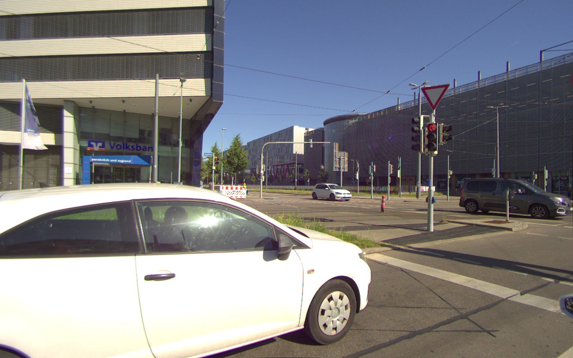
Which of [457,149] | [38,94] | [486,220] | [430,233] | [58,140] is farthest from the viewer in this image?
[457,149]

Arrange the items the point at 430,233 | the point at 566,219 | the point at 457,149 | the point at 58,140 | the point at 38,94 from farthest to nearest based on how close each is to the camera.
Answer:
the point at 457,149
the point at 58,140
the point at 38,94
the point at 566,219
the point at 430,233

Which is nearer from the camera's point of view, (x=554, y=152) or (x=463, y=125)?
(x=554, y=152)

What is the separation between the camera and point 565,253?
6262mm

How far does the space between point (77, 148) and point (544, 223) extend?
115 feet

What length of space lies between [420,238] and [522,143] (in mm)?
62207

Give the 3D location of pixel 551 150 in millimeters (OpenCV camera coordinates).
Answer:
(45572, -5047, 51016)

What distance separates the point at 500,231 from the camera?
902 cm

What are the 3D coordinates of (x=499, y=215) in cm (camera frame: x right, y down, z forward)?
(936, 148, 1303)

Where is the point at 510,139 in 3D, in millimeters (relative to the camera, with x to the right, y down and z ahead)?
(42577, -7744, 56411)

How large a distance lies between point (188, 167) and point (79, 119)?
36.9ft

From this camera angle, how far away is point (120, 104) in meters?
28.6

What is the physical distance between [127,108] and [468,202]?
30.7 meters

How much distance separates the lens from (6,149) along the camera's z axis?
29033mm

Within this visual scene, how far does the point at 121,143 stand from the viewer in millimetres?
30483

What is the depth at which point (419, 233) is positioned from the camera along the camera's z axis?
8.17 metres

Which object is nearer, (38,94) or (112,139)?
(38,94)

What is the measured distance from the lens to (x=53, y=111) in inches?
1112

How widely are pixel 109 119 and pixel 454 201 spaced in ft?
104

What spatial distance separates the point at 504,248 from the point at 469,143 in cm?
6643

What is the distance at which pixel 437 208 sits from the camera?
1719cm

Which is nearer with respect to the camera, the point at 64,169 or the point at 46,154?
the point at 64,169

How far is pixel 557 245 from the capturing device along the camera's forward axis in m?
7.12
